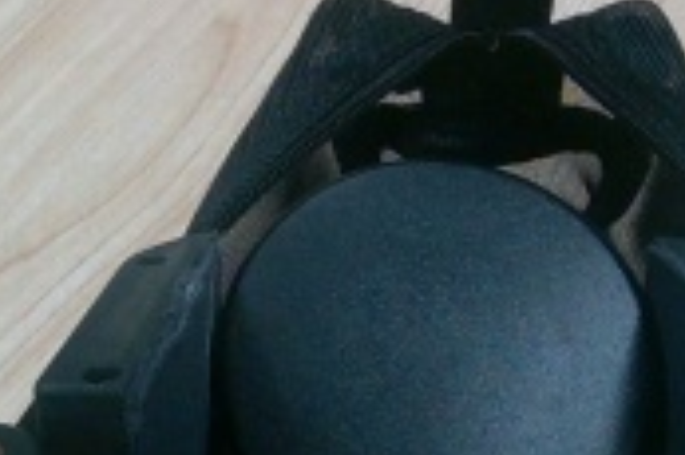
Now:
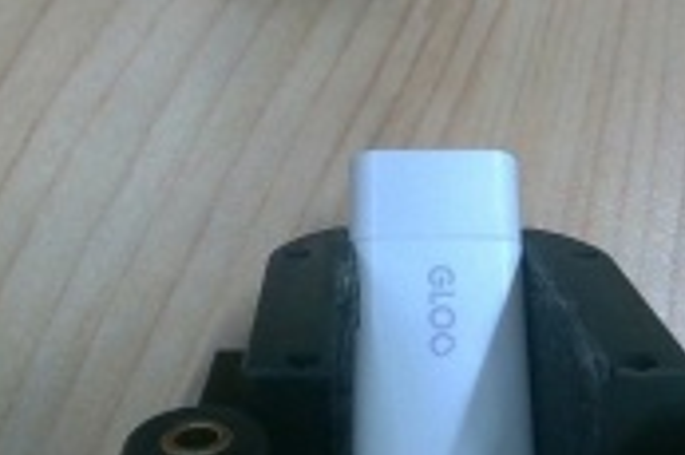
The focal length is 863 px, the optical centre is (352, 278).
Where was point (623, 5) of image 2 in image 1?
out of view
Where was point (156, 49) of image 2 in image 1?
out of view
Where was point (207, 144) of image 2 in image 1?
out of view
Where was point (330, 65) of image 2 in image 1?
out of view
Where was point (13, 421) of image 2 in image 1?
out of view
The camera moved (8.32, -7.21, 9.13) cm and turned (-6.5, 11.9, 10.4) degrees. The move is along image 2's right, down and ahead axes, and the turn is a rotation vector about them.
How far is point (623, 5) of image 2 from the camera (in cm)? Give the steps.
Same point in image 1: out of view, so can't triangulate
Estimated depth ≈ 13.4 cm
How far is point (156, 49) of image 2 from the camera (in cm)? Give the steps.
Same point in image 1: out of view, so can't triangulate
Estimated depth ≈ 13.0 cm
